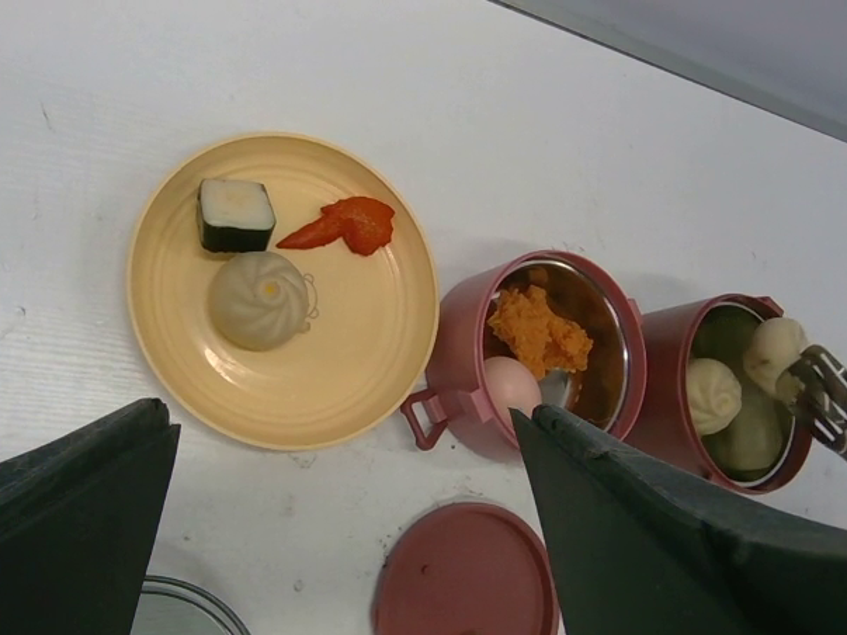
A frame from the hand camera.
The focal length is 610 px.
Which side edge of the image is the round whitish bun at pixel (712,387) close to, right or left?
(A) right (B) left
A
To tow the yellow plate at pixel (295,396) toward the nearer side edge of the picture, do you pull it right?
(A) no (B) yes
A
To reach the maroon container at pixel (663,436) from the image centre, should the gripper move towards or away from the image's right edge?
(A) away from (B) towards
B
